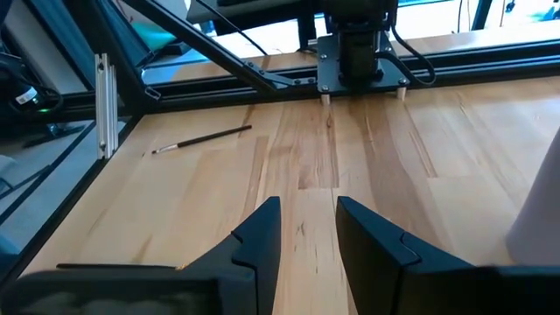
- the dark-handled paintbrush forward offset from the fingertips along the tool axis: 11 inches.
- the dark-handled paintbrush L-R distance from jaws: 5 inches to the left.
